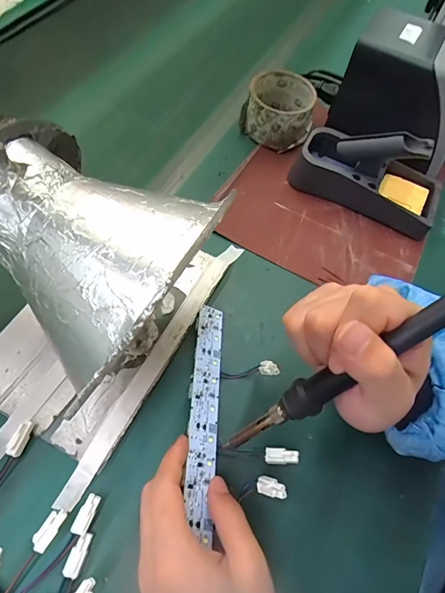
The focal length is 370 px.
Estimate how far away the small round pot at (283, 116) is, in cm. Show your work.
Edge pixels: (278, 70), (278, 152)
Real size ≈ 10.5 cm
Size in pixels = 152 − 70 = 82 px
Depth = focal length × real size ÷ size in pixels = 370 × 10.5 ÷ 82 = 47.4 cm
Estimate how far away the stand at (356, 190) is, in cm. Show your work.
Edge pixels: (305, 142), (439, 198)
Real size ≈ 16.4 cm
Size in pixels = √((439 − 305)² + (198 − 142)²) = 145 px
Depth = focal length × real size ÷ size in pixels = 370 × 16.4 ÷ 145 = 41.8 cm
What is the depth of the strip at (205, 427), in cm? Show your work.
Edge pixels: (208, 306), (196, 536)
Real size ≈ 18.4 cm
Size in pixels = √((208 − 196)² + (536 − 306)²) = 230 px
Depth = focal length × real size ÷ size in pixels = 370 × 18.4 ÷ 230 = 29.6 cm
